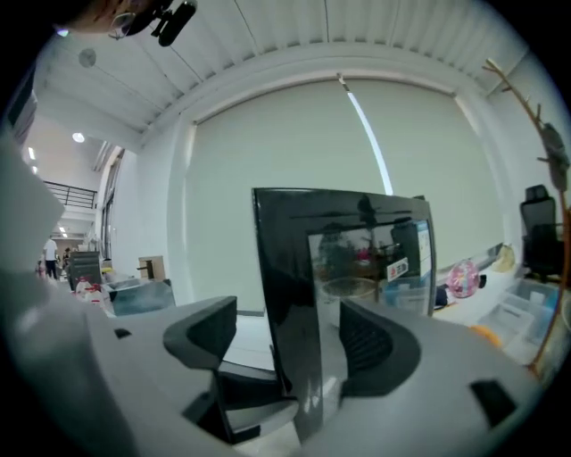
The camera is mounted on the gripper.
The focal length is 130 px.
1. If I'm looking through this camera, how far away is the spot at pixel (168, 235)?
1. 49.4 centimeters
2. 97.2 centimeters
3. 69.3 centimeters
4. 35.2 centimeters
2.
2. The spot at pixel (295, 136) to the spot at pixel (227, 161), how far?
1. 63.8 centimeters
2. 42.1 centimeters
1.
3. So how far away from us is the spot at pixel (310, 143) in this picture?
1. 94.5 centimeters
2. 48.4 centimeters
1.
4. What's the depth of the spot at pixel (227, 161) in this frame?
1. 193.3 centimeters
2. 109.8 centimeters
2.
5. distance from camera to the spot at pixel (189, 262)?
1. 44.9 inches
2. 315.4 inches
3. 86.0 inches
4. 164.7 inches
1.
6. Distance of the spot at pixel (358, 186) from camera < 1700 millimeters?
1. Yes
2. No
1.
